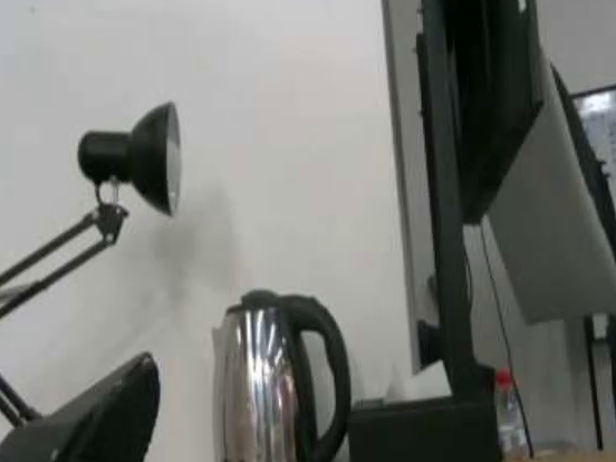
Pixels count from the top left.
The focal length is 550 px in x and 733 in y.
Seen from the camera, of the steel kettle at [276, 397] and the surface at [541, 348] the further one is the surface at [541, 348].
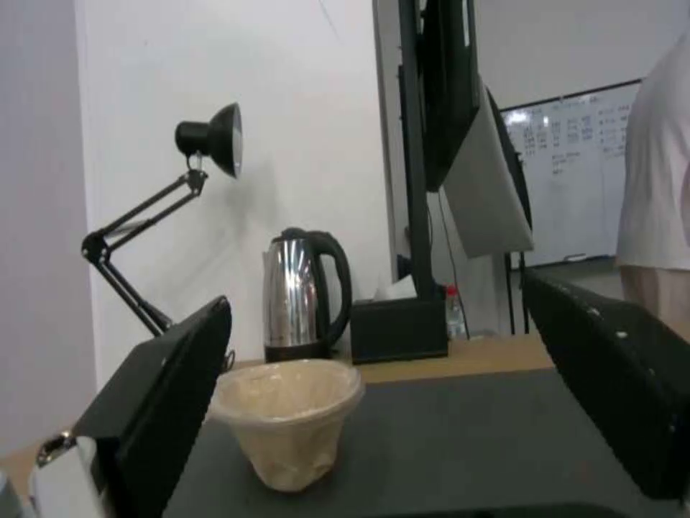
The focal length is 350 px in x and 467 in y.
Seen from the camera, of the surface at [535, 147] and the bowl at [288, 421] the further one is the surface at [535, 147].
